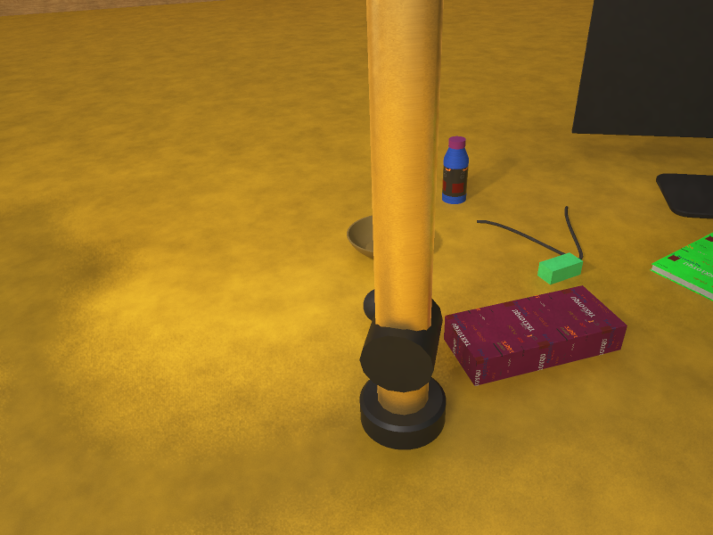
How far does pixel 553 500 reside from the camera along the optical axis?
536 millimetres

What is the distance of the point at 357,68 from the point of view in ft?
6.346

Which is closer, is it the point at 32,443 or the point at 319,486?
the point at 319,486

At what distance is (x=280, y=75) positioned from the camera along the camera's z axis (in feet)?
6.225

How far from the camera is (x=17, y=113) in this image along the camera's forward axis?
165.5 centimetres

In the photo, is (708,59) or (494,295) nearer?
(494,295)

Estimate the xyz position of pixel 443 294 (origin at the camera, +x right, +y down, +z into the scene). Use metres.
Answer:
(0.125, 0.039, 0.819)

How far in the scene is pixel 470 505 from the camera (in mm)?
536

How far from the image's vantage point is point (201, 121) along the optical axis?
1523 mm

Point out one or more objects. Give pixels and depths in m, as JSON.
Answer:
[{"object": "block", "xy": [560, 268], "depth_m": 0.821}, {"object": "bottle", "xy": [455, 171], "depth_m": 1.021}, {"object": "box", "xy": [532, 333], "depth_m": 0.678}]

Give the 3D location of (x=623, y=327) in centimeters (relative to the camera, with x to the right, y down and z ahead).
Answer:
(32.1, 7.2, 68.4)

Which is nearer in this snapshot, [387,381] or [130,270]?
[387,381]

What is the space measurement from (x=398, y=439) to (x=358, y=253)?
0.399 meters

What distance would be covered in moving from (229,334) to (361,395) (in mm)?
235

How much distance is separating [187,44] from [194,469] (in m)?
2.211

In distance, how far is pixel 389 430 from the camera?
0.575m

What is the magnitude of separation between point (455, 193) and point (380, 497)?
633 mm

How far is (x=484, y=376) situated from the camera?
660 mm
